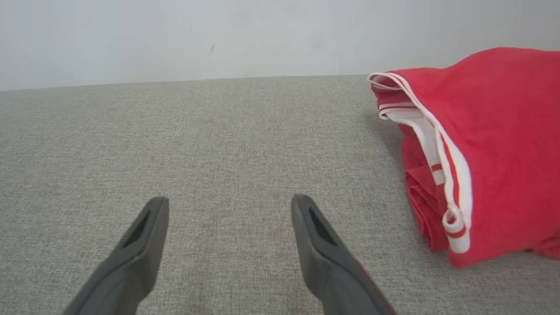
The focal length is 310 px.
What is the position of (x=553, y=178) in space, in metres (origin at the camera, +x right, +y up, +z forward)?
(0.136, -0.011, 0.166)

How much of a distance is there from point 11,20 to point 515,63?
0.707 metres

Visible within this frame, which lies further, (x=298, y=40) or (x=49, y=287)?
(x=298, y=40)

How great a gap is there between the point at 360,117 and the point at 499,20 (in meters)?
0.410

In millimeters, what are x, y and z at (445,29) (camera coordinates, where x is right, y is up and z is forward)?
(264, 203, 555)

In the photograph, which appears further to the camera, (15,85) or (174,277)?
(15,85)

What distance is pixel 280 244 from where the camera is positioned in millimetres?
175

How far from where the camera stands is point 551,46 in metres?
0.571

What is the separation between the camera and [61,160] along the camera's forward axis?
231 mm

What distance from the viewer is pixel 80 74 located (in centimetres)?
56.1

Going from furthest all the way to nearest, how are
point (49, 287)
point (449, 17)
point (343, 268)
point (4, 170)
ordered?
point (449, 17), point (4, 170), point (49, 287), point (343, 268)

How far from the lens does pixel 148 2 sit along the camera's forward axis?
514mm

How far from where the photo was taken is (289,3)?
1.728ft

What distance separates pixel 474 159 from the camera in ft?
0.568

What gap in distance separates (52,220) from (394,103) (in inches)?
10.14

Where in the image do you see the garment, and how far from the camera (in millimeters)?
(530,148), 176 millimeters

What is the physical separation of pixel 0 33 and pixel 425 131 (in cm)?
69.8

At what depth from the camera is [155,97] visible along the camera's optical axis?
0.334 meters
